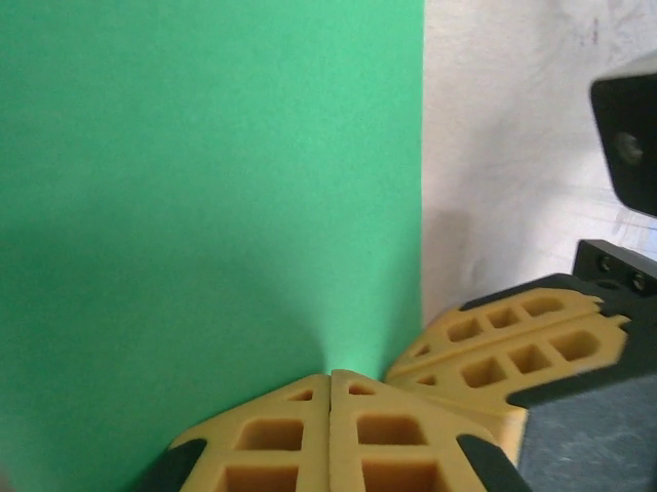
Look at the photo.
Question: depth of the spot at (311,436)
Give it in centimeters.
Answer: ~6.4 centimeters

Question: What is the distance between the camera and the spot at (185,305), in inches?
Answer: ~2.6 inches

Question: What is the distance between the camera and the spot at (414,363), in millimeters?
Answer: ~114 millimeters

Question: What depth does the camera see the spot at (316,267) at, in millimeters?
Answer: ~85 millimeters

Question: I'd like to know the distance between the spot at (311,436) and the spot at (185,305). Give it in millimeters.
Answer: ~29 millimeters

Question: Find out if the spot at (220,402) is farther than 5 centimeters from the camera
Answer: Yes

